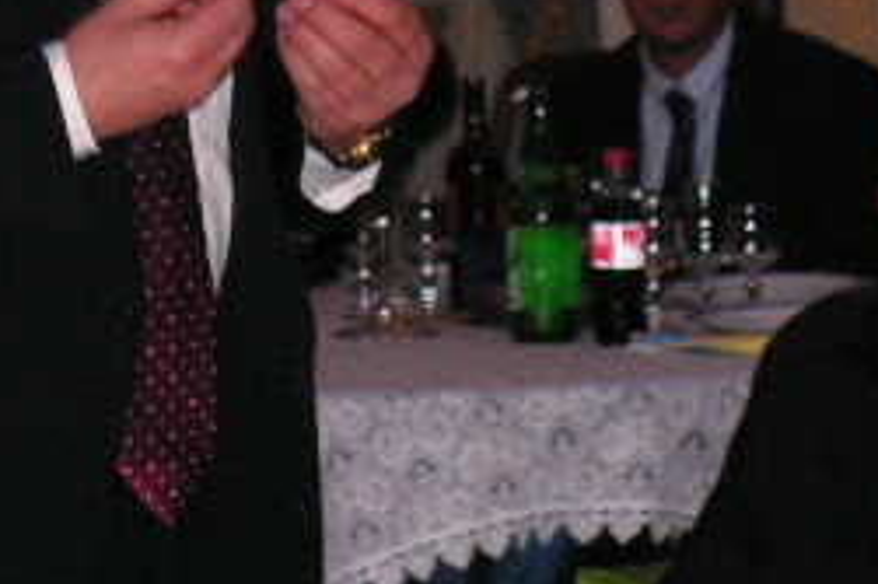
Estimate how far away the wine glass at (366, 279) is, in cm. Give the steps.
Edges: (371, 211), (369, 334)
True size ~ 14.5 cm
Size in pixels = sqrt((371 - 369)**2 + (334 - 211)**2) = 123 px
Focal length ~ 6960 px
Distance = focal length * true size / size in pixels = 6960 * 14.5 / 123 = 820.5 cm
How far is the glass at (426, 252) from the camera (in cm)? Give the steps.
Edges: (427, 194), (426, 327)
True size ~ 15.7 cm
Size in pixels = sqrt((427 - 426)**2 + (327 - 194)**2) = 133 px
Distance = focal length * true size / size in pixels = 6960 * 15.7 / 133 = 821.6 cm
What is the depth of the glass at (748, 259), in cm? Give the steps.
Edges: (741, 203), (763, 298)
True size ~ 12.2 cm
Size in pixels = sqrt((763 - 741)**2 + (298 - 203)**2) = 98 px
Distance = focal length * true size / size in pixels = 6960 * 12.2 / 98 = 866.4 cm
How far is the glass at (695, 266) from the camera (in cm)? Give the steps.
Edges: (699, 191), (688, 325)
True size ~ 16.1 cm
Size in pixels = sqrt((699 - 688)**2 + (325 - 191)**2) = 134 px
Distance = focal length * true size / size in pixels = 6960 * 16.1 / 134 = 836.2 cm
